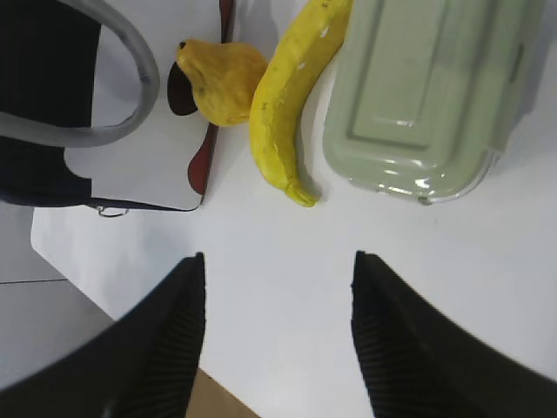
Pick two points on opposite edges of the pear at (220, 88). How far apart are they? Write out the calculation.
Real size ≈ 7.0 cm
Edge pixels: (218, 124), (223, 43)
Size in the image = √((223 − 218)² + (124 − 43)²) = 81 px
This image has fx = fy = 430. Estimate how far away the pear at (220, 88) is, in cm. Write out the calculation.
Distance from the camera = focal length × real size / size in the image = 430 × 7.0 / 81 = 37.2 cm
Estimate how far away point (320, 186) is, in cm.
34.3
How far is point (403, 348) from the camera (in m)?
0.079
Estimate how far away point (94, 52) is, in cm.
36.4
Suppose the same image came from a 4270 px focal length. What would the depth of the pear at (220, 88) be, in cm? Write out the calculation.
Distance from the camera = focal length × real size / size in the image = 4270 × 7.0 / 81 = 369.0 cm
